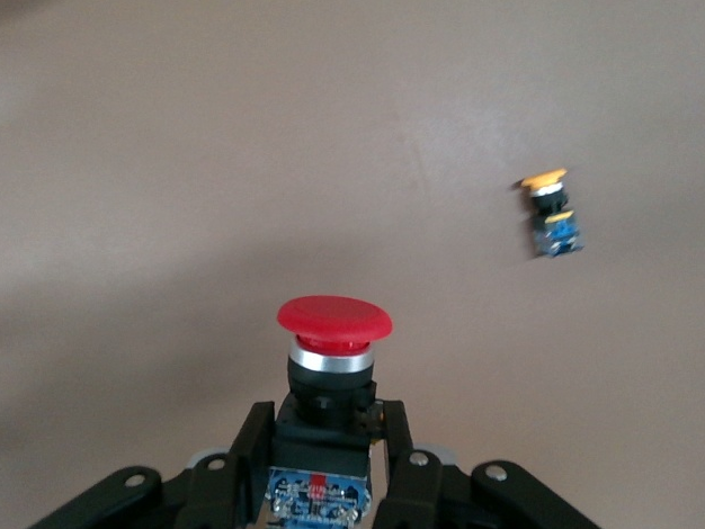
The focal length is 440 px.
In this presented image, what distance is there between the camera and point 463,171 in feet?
1.393

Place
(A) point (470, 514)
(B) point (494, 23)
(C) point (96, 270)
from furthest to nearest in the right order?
(C) point (96, 270)
(B) point (494, 23)
(A) point (470, 514)

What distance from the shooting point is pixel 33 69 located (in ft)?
1.363

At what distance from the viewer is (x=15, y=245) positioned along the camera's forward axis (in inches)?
17.27

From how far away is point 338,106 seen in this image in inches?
16.43

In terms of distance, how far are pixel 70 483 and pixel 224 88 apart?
1.483ft

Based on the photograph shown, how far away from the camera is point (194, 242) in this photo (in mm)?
437

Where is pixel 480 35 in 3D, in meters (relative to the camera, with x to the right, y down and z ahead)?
(0.120, -0.216, 0.406)

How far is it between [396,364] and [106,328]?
303 millimetres

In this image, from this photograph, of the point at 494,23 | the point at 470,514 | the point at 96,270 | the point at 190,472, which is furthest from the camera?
the point at 96,270

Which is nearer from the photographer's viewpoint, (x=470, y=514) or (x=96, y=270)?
(x=470, y=514)

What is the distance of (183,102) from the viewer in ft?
1.373

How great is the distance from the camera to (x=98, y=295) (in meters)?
0.445

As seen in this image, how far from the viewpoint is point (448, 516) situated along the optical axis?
10.4cm

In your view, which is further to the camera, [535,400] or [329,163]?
[535,400]

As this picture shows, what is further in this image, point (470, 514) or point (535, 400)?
point (535, 400)

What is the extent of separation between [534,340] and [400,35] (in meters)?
0.329

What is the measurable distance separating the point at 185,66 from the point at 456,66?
0.847ft

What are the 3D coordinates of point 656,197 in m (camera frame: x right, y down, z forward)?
(0.301, -0.066, 0.425)

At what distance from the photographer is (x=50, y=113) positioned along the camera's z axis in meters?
0.421

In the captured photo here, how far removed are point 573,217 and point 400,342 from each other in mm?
204

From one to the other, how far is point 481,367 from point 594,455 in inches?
6.33

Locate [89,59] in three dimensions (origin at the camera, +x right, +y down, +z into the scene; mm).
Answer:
(-251, -196, 414)
